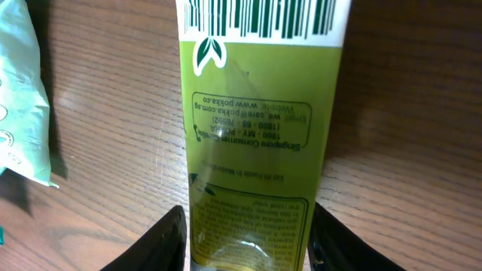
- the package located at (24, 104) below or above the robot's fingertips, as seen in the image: above
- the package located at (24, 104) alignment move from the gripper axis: left: 12.5 cm, up: 2.9 cm
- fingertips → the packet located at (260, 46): 6.8 cm
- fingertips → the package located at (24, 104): 14.3 cm
